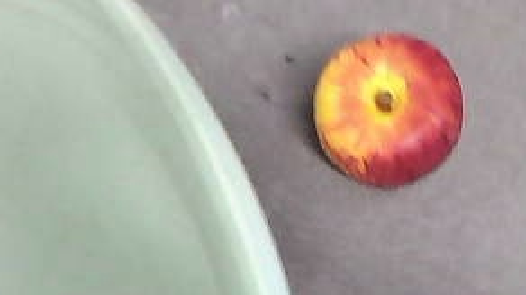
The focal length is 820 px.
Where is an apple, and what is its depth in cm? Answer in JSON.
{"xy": [389, 99], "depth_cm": 37.5}
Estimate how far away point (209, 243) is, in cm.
13.5
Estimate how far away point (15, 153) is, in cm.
16.5
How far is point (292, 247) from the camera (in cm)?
42.4
